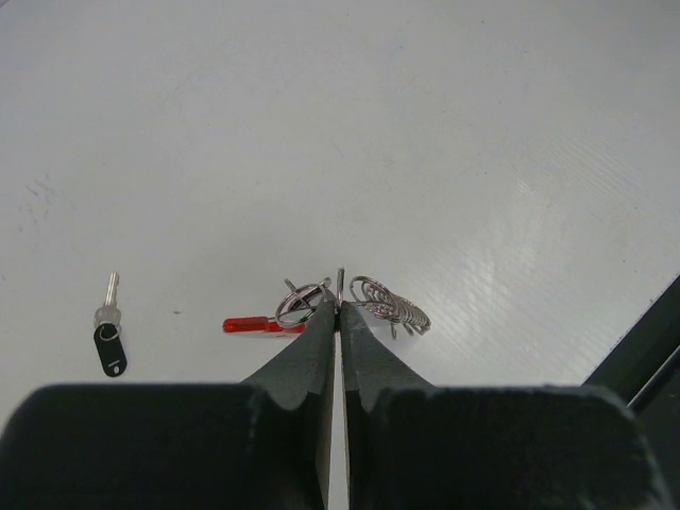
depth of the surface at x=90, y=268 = 38 centimetres
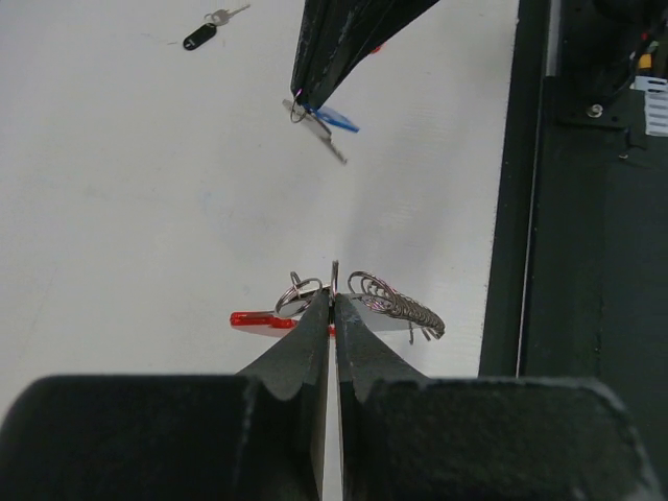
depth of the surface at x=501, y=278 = 38 centimetres
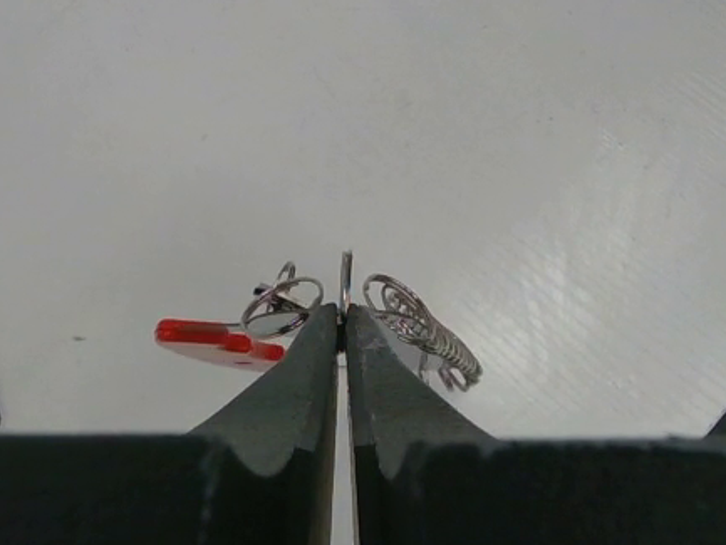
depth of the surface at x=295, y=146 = 37 centimetres
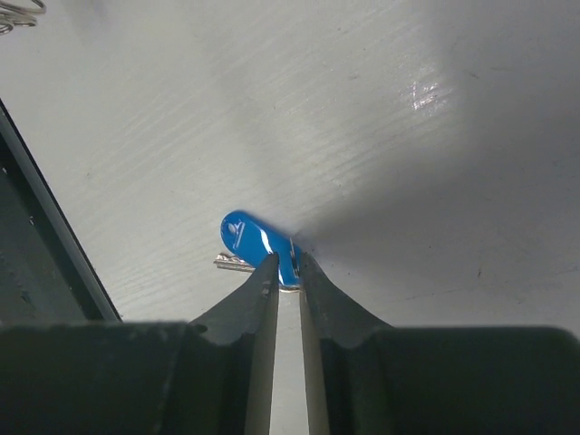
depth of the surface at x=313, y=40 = 13 centimetres
